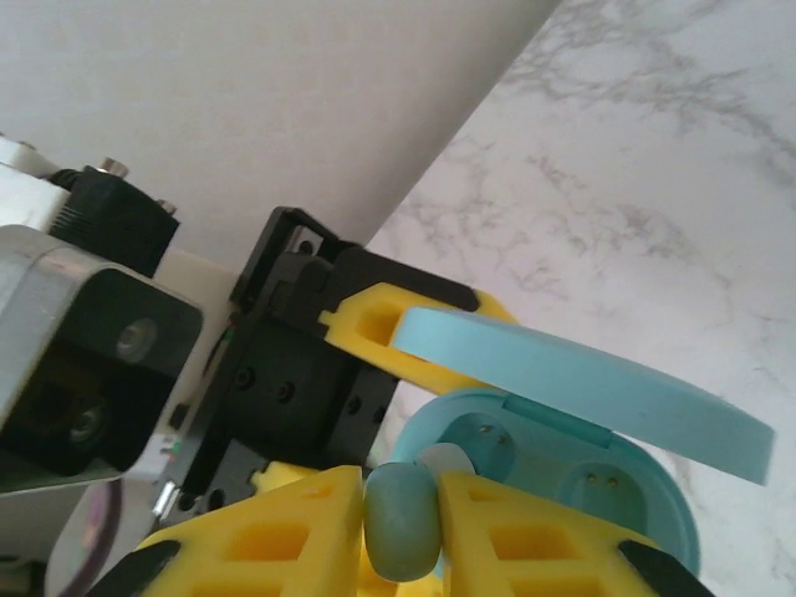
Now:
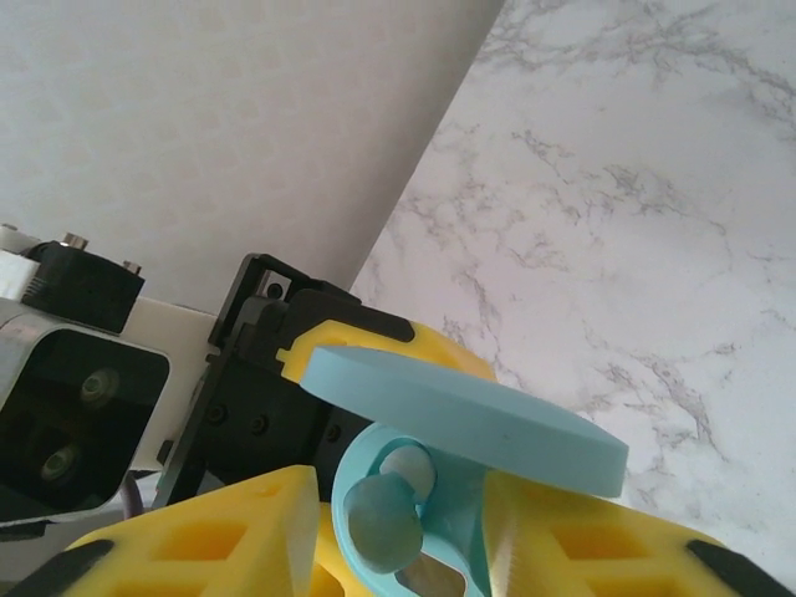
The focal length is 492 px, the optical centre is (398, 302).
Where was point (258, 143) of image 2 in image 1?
[271, 118]
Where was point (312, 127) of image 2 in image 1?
[328, 114]
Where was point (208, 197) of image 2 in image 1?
[209, 163]
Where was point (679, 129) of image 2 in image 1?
[696, 181]
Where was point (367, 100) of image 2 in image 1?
[387, 98]
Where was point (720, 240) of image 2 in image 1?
[723, 293]
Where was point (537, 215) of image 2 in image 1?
[543, 241]
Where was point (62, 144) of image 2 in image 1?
[67, 77]
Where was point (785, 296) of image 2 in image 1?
[780, 357]
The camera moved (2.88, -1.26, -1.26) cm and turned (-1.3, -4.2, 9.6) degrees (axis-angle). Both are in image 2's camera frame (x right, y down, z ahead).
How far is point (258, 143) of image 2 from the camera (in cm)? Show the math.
Same point in image 1: (271, 118)
Lens distortion: small
Corrected for the turn = (271, 118) rotated by (1.3, 4.2, -9.6) degrees = (278, 129)
Disparity in x = 278 - 258 = 20 px
Pixels from centre = 278 - 398 = -120 px
Depth = (focal length * move right - pixels from centre * move ahead) / disparity = (492 * 2.88 - (-120) * (-1.26)) / 20 = (1416.96 - 151.2) / 20 = 1265.76 / 20 = 63.3 cm
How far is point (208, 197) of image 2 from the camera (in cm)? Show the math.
Same point in image 1: (209, 163)
Lens distortion: small
Corrected for the turn = (209, 163) rotated by (1.3, 4.2, -9.6) degrees = (227, 185)
Disparity in x = 227 - 208 = 19 px
Pixels from centre = 227 - 398 = -171 px
Depth = (focal length * move right - pixels from centre * move ahead) / disparity = (492 * 2.88 - (-171) * (-1.26)) / 19 = (1416.96 - 215.46) / 19 = 1201.5 / 19 = 63.2 cm
